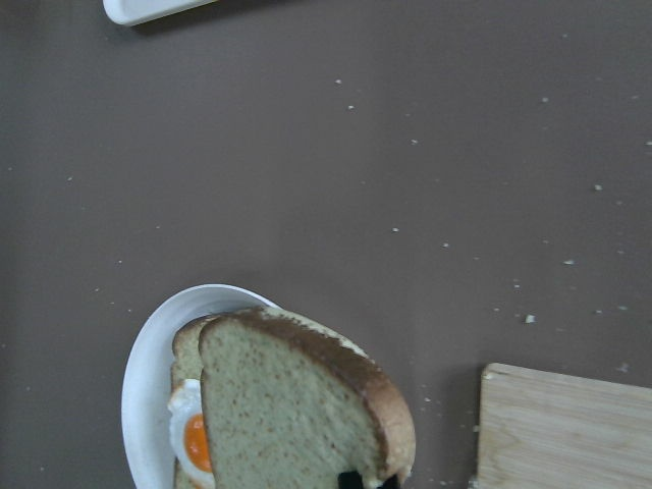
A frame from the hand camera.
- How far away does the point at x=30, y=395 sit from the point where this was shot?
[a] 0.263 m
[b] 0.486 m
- b
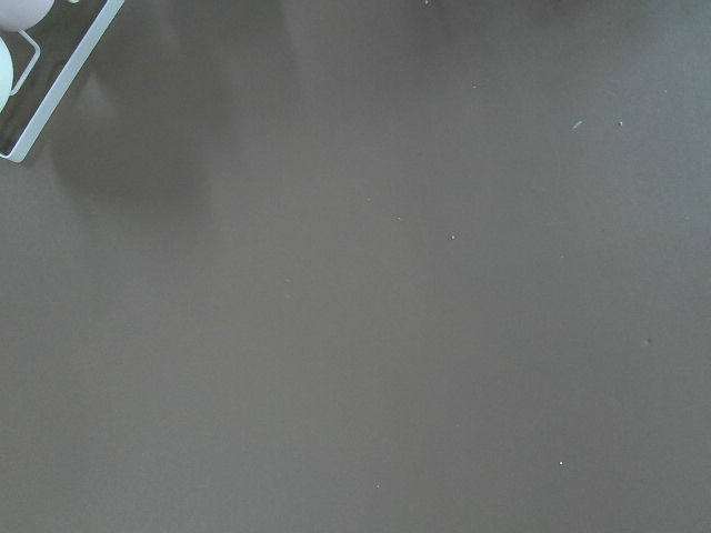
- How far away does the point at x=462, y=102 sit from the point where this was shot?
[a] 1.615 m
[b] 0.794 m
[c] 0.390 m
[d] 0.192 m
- c
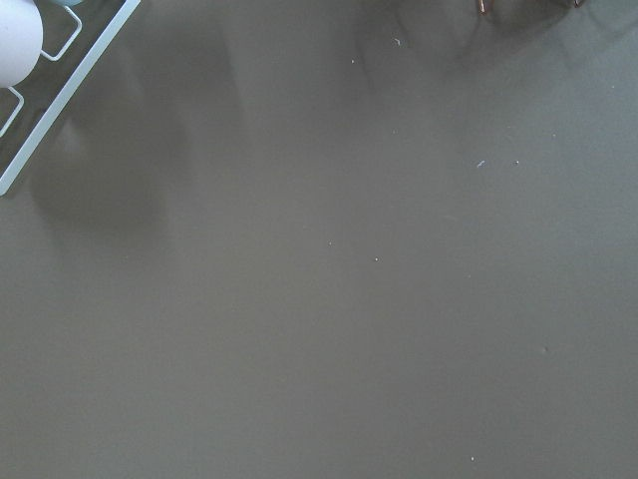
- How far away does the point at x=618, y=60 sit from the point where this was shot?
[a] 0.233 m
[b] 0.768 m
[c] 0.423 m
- c
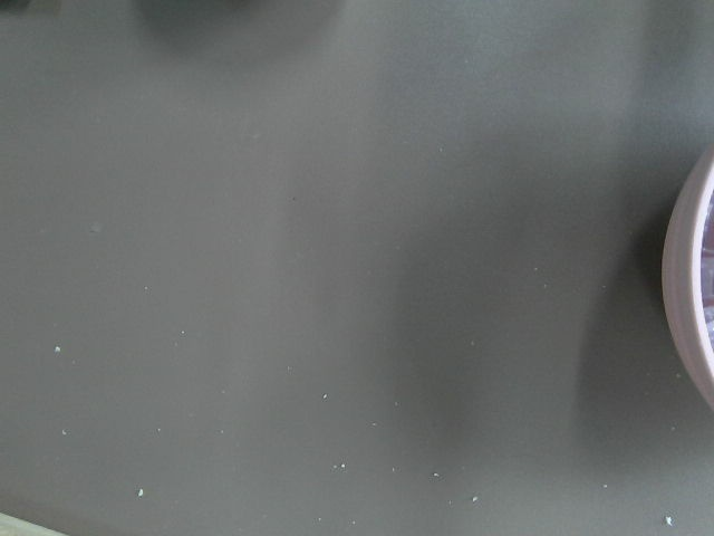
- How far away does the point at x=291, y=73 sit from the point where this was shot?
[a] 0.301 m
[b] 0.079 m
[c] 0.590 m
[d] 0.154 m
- a
